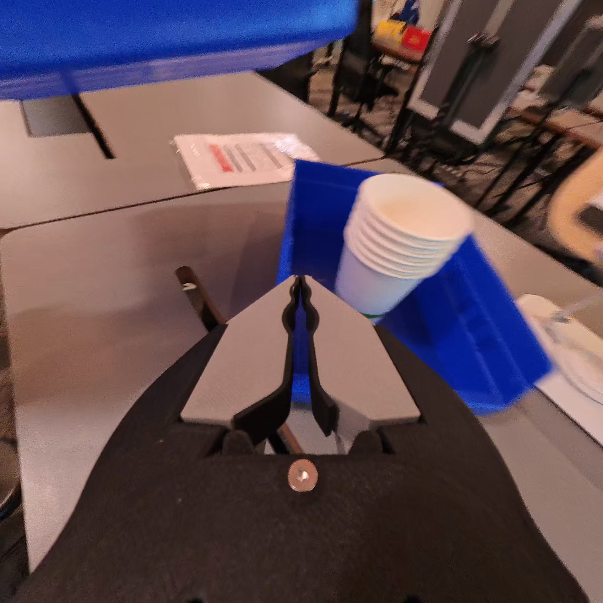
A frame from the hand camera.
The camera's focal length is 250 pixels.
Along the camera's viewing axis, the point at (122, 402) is 22.2 cm out.
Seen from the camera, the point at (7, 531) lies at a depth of 29.2 cm.
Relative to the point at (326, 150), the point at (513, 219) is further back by 145.4 cm.
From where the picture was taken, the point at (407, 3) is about 426.8 cm away.
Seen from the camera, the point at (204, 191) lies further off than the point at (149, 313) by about 15.9 cm.
